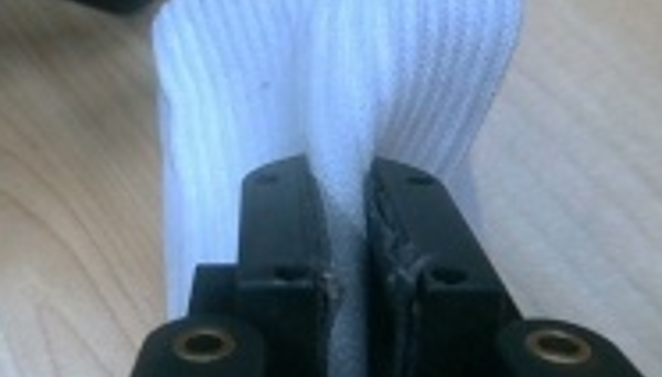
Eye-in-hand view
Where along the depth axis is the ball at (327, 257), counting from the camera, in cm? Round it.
This image doesn't seem to have a ball in it.
